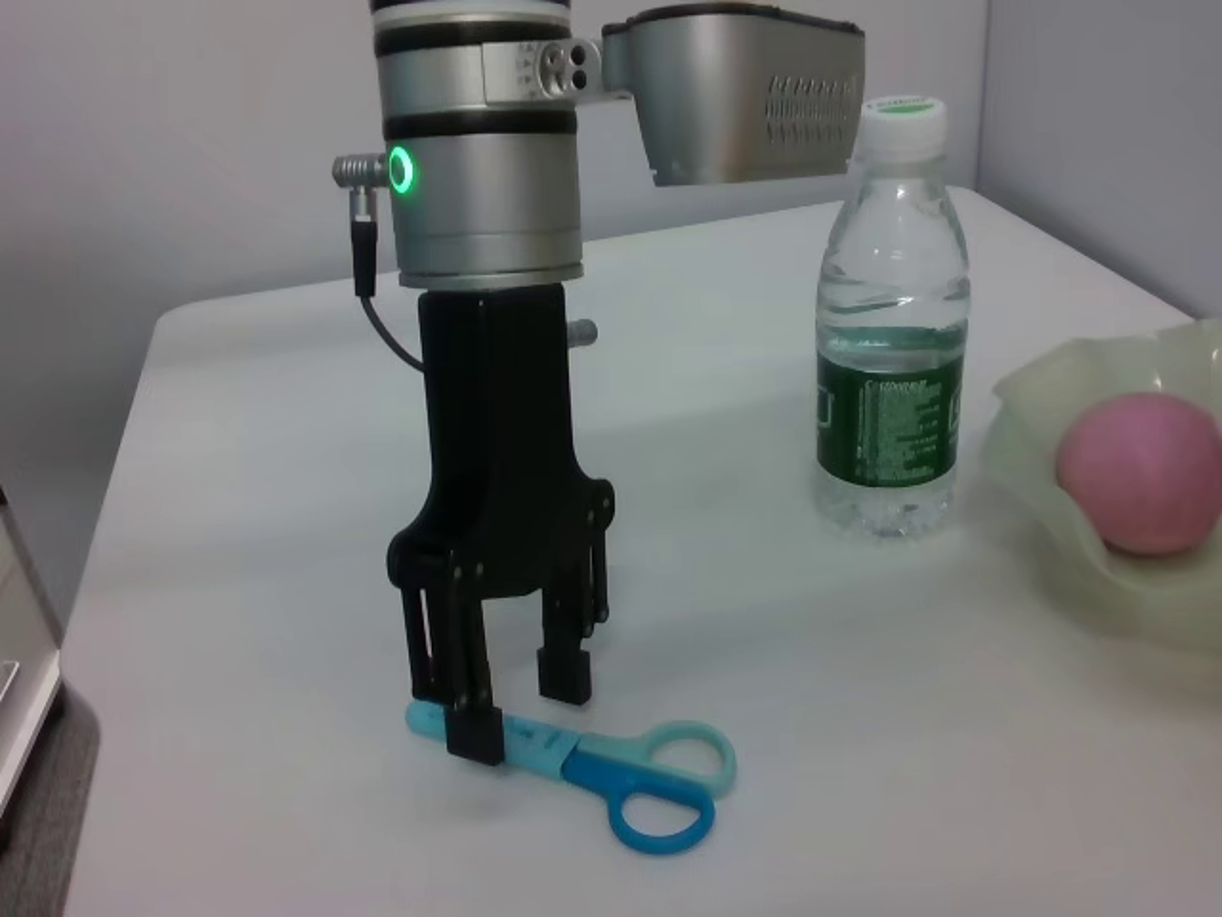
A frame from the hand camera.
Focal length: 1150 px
Once the image is turned upside down by a half-turn rotation, is the scissors on the left or right of the bottle @ <892, 277>? -> right
With y pointing up, when moving the mouse from the bottle @ <892, 277> to the scissors, is the vertical offset negative or positive? -> negative
If a robot mixed up left and right and fetched what it thought was the left one of the bottle @ <892, 277> and the scissors in this image, which would it bring, the scissors or the bottle @ <892, 277>? -> the bottle
